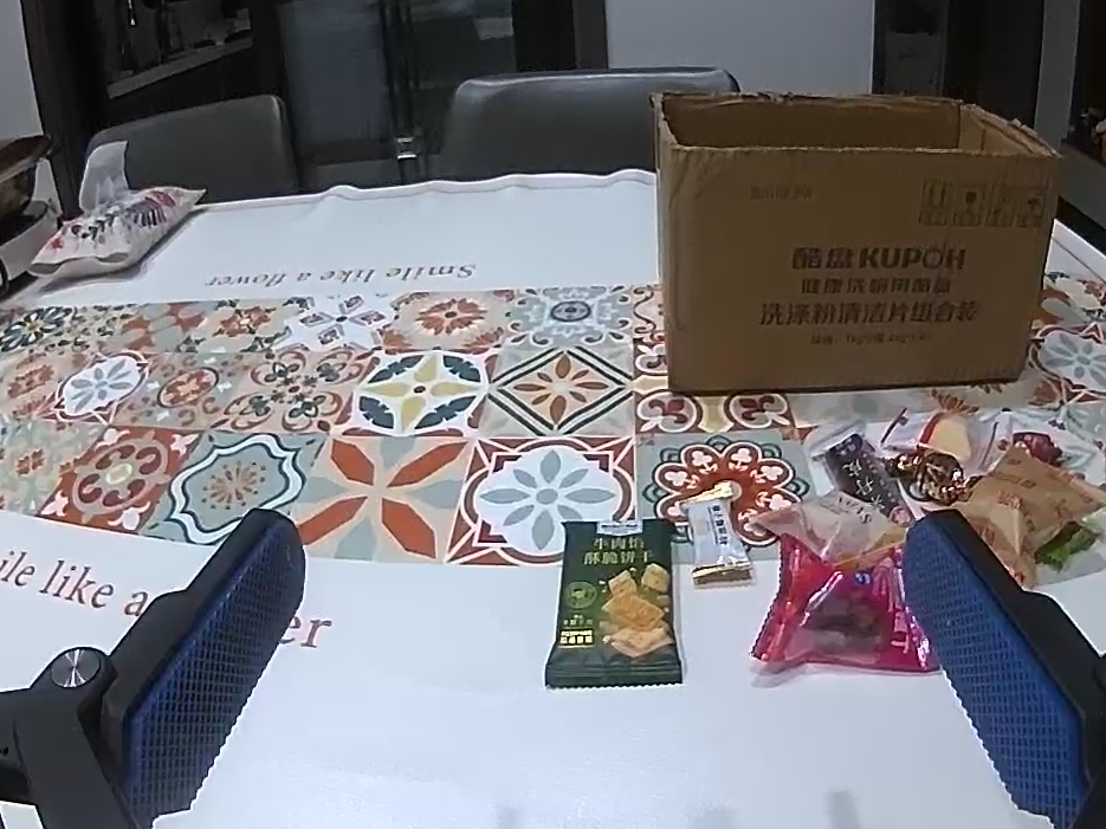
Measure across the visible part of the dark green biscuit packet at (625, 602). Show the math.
Real size ≈ 4.6 cm
Opposite edges: (558, 605), (671, 601)
Size in pixels = √((671 − 558)² + (605 − 601)²) = 113 px
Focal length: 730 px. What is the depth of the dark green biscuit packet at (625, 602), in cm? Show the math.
Distance from the camera = focal length × real size ÷ size in pixels = 730 × 4.6 ÷ 113 = 29.7 cm
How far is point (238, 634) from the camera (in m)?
0.08
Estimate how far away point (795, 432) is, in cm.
39.4
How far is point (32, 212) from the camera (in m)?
0.69
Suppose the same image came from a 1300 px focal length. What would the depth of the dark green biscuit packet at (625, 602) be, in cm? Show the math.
Distance from the camera = focal length × real size ÷ size in pixels = 1300 × 4.6 ÷ 113 = 52.9 cm
